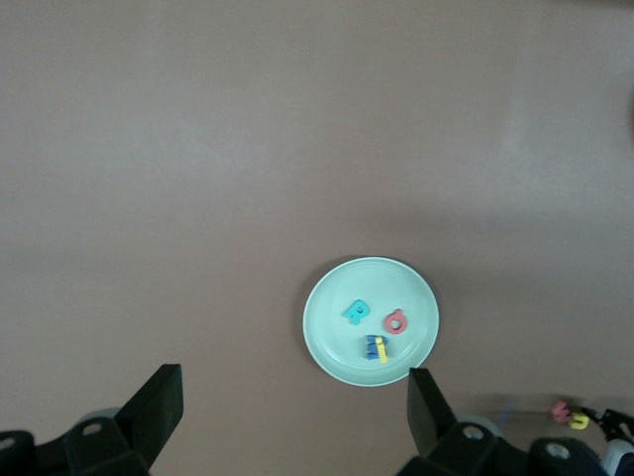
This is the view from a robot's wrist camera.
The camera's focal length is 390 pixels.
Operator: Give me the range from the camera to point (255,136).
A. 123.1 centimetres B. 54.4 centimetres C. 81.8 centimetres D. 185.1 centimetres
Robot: B
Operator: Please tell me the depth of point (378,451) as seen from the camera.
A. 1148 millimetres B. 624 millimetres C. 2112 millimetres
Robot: B
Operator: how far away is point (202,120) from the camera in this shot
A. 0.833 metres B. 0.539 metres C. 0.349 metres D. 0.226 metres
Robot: B
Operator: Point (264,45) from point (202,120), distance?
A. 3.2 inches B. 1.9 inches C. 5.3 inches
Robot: C
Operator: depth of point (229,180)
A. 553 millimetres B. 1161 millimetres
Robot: A
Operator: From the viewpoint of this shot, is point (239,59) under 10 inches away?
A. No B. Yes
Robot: A
